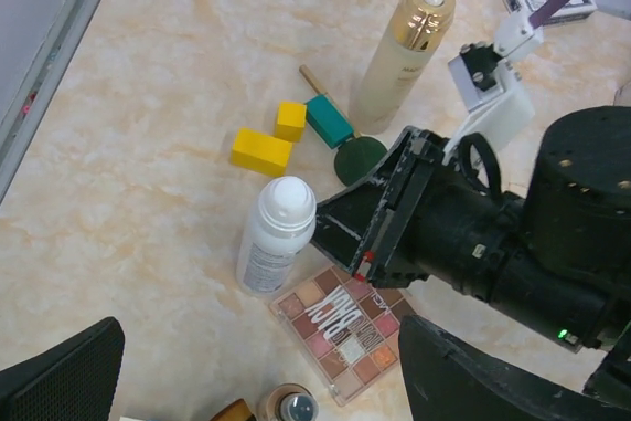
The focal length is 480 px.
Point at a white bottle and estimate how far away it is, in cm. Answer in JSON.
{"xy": [280, 221], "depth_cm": 26.9}
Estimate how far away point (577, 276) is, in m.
0.212
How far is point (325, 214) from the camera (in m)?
0.347
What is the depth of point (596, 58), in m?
0.526
